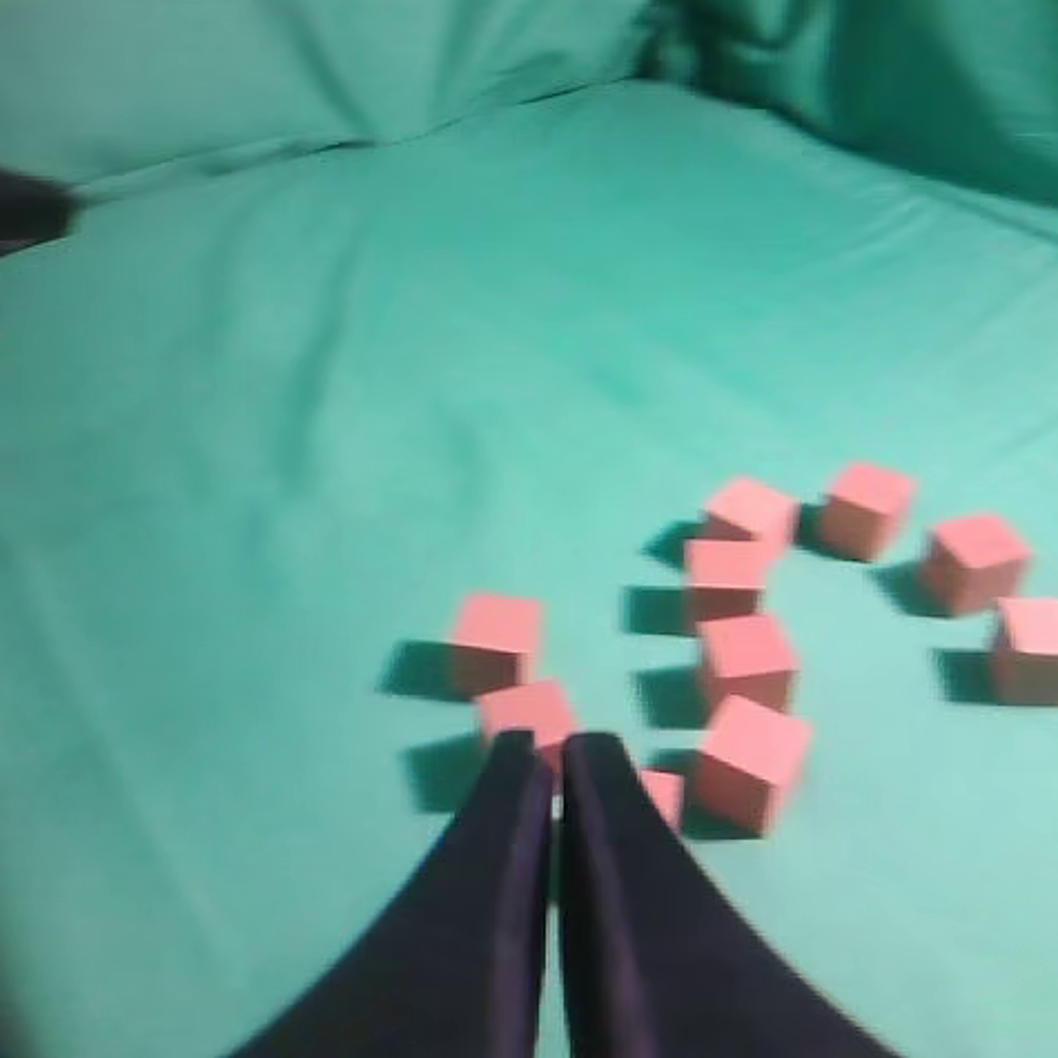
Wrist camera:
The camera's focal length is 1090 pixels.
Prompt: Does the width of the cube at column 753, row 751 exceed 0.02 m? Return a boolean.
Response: true

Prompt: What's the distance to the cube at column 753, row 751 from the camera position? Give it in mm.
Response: 369 mm

